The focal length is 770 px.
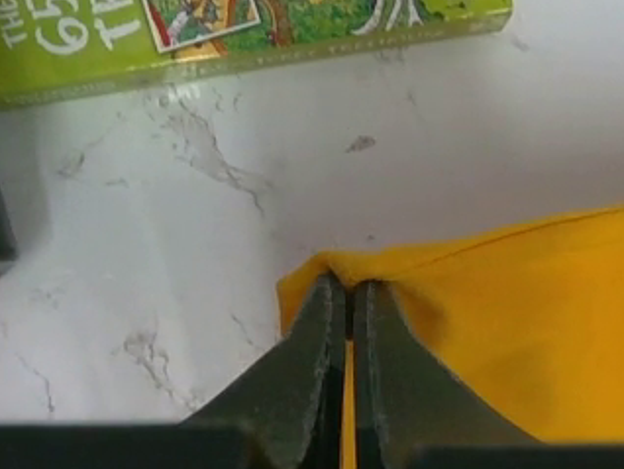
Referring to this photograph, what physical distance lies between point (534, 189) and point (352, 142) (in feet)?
0.243

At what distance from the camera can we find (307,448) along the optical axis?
2.87 inches

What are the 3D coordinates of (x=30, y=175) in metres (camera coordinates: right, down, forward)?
(-0.106, -0.023, 0.297)

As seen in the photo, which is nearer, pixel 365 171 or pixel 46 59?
pixel 46 59

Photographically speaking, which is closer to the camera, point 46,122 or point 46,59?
point 46,59

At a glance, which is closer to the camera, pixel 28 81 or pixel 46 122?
pixel 28 81

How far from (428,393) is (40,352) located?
233 mm

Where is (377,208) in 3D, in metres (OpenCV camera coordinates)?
(0.026, -0.010, 0.297)

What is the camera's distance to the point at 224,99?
300 millimetres

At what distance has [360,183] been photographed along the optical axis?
0.298m

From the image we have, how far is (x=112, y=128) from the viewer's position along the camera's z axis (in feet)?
0.981

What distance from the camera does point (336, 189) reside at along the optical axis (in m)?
0.297

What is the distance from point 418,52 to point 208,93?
0.084 meters

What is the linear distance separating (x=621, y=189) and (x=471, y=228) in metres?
0.062

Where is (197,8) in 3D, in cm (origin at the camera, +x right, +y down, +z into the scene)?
(-4.1, -8.2, 27.8)

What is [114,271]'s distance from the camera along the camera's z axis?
0.965 ft

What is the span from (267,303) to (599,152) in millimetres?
143

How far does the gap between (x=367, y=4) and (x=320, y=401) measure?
0.711 feet

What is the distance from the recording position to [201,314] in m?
0.293

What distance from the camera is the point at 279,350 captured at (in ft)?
0.349

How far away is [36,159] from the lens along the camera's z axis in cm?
29.8
